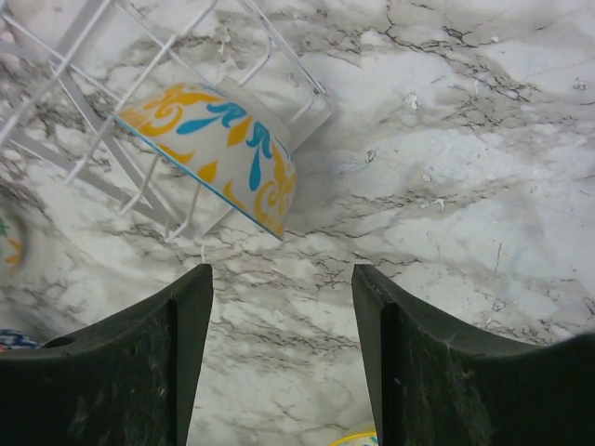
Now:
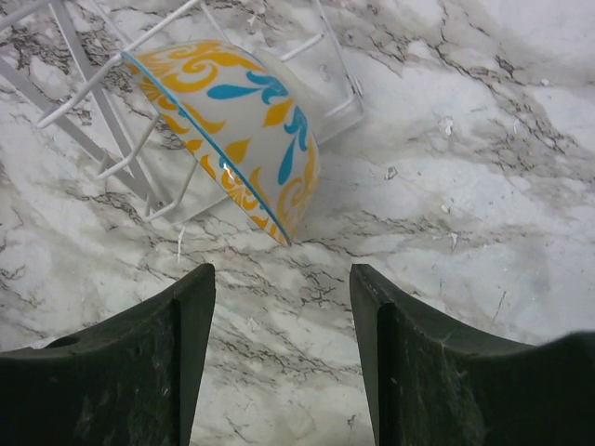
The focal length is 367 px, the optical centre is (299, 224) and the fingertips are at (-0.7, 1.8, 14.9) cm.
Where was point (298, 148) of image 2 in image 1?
[263, 157]
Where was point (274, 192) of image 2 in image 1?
[249, 199]
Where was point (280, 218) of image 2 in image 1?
[260, 219]
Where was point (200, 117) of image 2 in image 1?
[172, 152]
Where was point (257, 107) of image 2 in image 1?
[220, 132]
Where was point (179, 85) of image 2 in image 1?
[154, 130]
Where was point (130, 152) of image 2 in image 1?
[141, 188]
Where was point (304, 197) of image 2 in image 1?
[281, 196]
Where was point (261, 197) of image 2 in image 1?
[237, 205]
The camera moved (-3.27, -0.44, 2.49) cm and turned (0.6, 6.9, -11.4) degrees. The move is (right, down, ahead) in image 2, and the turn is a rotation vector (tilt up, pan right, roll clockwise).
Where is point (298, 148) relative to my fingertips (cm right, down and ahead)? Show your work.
Same point in image 1: (263, 157)
Lens distortion: small
Without the rotation = (263, 157) rotated by (-0.6, -6.9, 11.4) degrees = (232, 150)
Disparity in x = 232 - 298 = -66 px
Pixels from centre = 232 - 299 = -67 px
Depth = (focal length * move right - pixels from centre * move ahead) / disparity = (367 * (-3.27) - (-67) * 2.49) / (-66) = (-1200.09 - (-166.83)) / (-66) = -1033.26 / (-66) = 15.7 cm
Right of the camera = (x - centre x) * depth / focal length = (298 - 299) * 15.7 / 367 = 0.0 cm
Down from the camera = (y - centre y) * depth / focal length = (148 - 224) * 15.7 / 367 = -3.3 cm
Offset = (right, down, depth) - fingertips = (0.0, -3.3, 15.7) - (-0.7, 1.8, 14.9) = (0.7, -5.1, 0.8) cm
Would the fingertips close on that exact spot? no
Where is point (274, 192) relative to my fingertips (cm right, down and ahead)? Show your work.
Same point in image 1: (249, 199)
Lens distortion: small
Without the rotation = (249, 199) rotated by (-0.6, -6.9, 11.4) degrees = (209, 188)
Disparity in x = 209 - 274 = -65 px
Pixels from centre = 209 - 299 = -90 px
Depth = (focal length * move right - pixels from centre * move ahead) / disparity = (367 * (-3.27) - (-90) * 2.49) / (-65) = (-1200.09 - (-224.1)) / (-65) = -975.99 / (-65) = 15.0 cm
Right of the camera = (x - centre x) * depth / focal length = (274 - 299) * 15.0 / 367 = -1.0 cm
Down from the camera = (y - centre y) * depth / focal length = (192 - 224) * 15.0 / 367 = -1.3 cm
Offset = (right, down, depth) - fingertips = (-1.0, -1.3, 15.0) - (-0.7, 1.8, 14.9) = (-0.3, -3.1, 0.1) cm
Would the fingertips close on that exact spot? no
